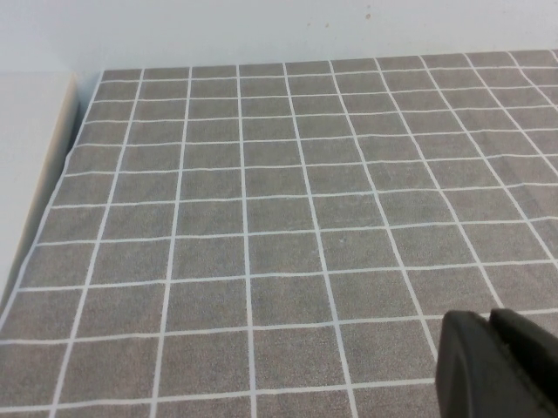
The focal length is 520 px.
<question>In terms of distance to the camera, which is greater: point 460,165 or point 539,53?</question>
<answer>Point 539,53</answer>
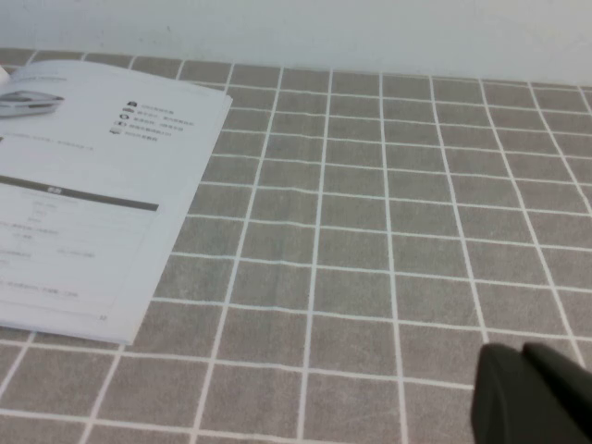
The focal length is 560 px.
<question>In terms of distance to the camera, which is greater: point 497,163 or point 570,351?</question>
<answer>Point 497,163</answer>
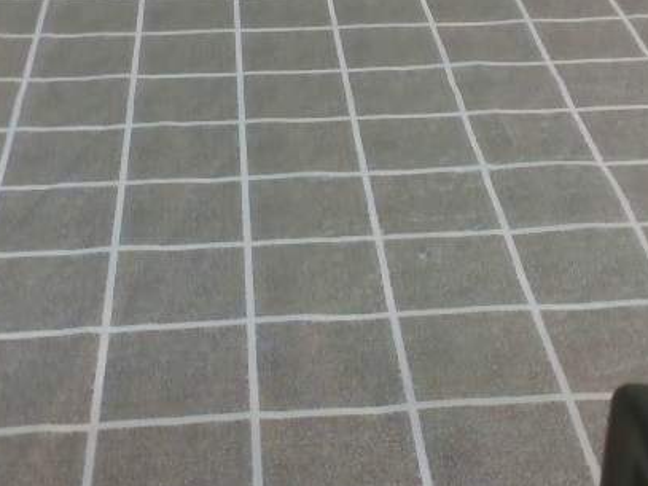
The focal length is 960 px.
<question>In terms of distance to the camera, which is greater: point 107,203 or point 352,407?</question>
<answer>Point 107,203</answer>
